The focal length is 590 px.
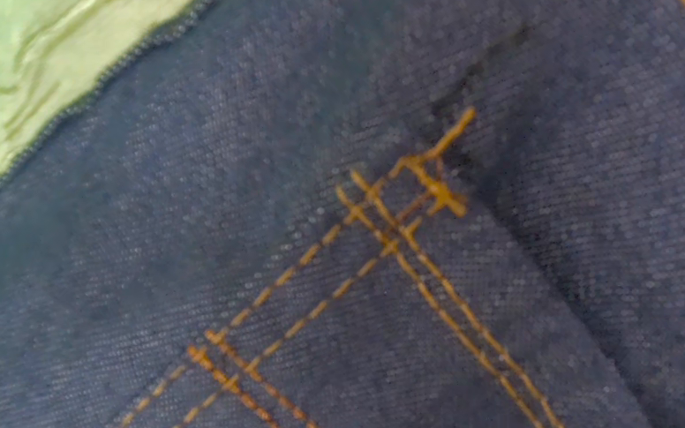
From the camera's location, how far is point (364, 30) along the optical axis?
10.7cm

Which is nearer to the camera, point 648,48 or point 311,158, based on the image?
point 648,48

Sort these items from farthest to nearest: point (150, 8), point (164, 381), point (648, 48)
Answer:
point (150, 8)
point (164, 381)
point (648, 48)

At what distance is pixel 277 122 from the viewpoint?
0.118 metres

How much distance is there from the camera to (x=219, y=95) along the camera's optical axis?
12.5 cm

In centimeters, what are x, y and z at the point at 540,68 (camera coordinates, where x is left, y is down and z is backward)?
(-3.0, -2.1, -8.8)

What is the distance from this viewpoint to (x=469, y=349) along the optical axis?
0.096 meters

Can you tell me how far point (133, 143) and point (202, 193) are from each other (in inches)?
0.75

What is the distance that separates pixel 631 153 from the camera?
80 mm

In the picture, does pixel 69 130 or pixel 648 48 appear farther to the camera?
pixel 69 130

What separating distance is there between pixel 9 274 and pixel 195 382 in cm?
5.3

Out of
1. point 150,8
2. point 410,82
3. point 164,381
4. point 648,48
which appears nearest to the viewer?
point 648,48

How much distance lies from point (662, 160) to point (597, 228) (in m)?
0.013

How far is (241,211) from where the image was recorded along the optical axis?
120 millimetres

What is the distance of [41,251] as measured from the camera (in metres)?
0.145

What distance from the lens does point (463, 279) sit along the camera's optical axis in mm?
96

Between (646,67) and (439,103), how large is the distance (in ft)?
0.108

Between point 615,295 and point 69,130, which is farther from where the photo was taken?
point 69,130

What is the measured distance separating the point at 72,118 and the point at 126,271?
0.037 m

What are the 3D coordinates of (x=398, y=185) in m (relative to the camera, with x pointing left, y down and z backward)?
(-0.010, -0.004, -0.103)

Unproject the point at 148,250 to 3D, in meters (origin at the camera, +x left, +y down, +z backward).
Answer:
(0.036, 0.008, -0.131)

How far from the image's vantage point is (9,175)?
160mm

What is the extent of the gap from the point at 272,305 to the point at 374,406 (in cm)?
2.6
